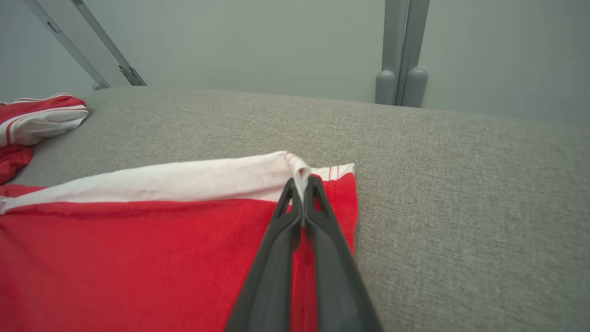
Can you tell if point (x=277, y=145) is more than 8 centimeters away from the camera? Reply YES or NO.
YES

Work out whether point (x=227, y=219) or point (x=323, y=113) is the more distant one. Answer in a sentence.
Point (x=323, y=113) is deeper.

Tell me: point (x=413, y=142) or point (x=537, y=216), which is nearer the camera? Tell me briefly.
Looks like point (x=537, y=216).

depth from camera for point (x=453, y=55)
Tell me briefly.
About 40.5 centimeters.

